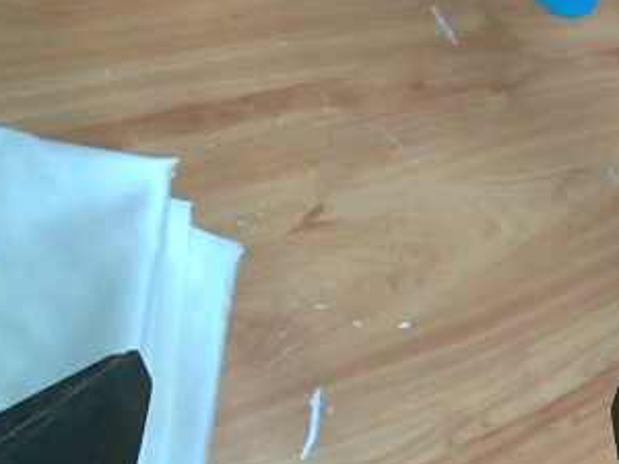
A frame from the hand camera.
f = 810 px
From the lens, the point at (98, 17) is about 392 millimeters away.
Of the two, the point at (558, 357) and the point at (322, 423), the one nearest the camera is the point at (322, 423).
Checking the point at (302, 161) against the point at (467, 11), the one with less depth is the point at (302, 161).
